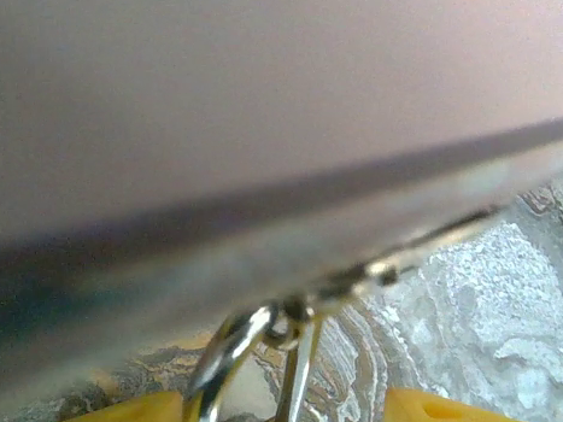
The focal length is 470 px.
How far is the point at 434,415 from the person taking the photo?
0.077 m

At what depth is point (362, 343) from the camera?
133mm

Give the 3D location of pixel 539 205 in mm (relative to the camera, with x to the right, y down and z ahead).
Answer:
(117, -2, 215)

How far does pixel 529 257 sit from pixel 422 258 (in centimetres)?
7.3

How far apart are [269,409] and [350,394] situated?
2.7 cm

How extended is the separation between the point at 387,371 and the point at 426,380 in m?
0.018

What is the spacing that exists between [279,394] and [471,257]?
9.8 cm

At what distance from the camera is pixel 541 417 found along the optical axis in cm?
17.9

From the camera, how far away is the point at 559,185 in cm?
23.2

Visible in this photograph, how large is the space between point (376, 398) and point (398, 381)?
10mm

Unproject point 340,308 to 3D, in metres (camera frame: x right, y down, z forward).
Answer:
(0.016, 0.027, 0.131)

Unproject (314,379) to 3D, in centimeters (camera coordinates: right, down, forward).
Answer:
(0.8, 4.3, 12.0)

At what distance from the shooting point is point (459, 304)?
0.538 ft

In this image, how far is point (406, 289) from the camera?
149 millimetres

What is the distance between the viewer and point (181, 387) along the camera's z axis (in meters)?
0.099

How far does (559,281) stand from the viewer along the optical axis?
21.2 cm

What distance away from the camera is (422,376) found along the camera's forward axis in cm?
14.4

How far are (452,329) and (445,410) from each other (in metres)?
0.087
